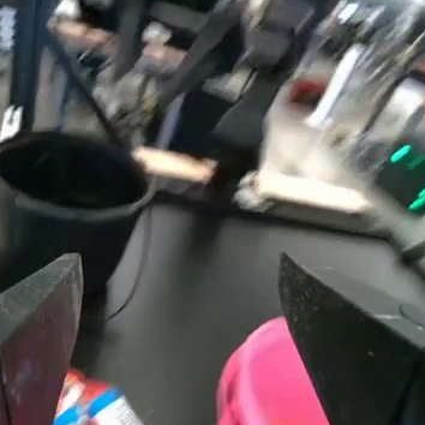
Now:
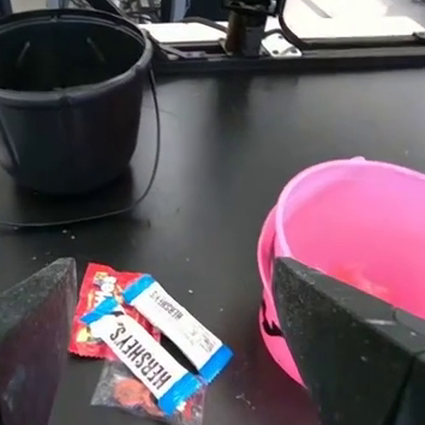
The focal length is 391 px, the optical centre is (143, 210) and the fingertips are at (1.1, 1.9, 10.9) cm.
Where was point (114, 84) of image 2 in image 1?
[119, 216]
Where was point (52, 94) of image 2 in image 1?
[67, 211]
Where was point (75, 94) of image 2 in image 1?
[85, 216]
